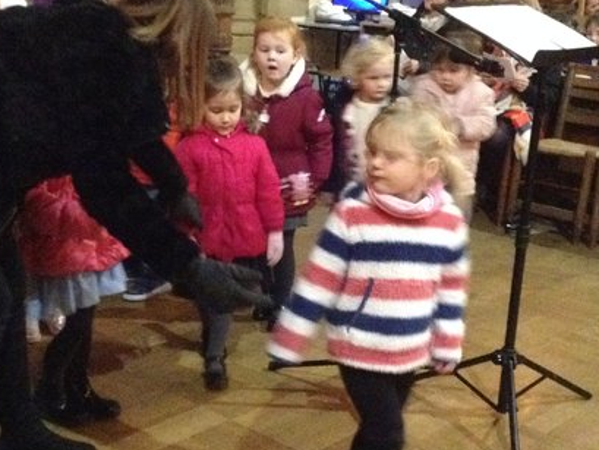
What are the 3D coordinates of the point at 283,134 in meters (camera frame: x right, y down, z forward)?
(-0.06, -0.32, 3.40)

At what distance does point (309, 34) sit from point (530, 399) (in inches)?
234

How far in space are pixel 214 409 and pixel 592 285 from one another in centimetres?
212

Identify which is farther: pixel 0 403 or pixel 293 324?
pixel 0 403

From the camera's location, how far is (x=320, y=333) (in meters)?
3.71

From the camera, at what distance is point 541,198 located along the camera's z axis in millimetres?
5548

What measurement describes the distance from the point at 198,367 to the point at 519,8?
1.57 metres

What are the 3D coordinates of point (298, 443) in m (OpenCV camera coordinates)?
(0.00, 0.64, 2.82)

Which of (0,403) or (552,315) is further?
(552,315)

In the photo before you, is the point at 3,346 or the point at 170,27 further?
the point at 3,346

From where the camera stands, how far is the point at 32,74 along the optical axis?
1.94 m

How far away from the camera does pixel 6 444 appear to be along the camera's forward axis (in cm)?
261

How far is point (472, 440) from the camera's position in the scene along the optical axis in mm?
2872

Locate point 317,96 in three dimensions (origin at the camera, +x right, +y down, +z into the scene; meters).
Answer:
(0.06, -0.45, 3.42)

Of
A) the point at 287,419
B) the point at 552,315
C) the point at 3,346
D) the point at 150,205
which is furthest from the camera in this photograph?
the point at 552,315

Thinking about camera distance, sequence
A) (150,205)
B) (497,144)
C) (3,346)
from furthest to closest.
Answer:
(497,144) → (3,346) → (150,205)

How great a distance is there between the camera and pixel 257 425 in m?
2.92

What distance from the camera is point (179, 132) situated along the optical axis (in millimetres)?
3081

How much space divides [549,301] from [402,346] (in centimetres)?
218

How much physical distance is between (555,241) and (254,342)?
2.21 metres

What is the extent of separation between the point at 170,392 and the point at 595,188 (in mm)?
2909

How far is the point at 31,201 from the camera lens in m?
2.65

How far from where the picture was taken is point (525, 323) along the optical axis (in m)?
3.84
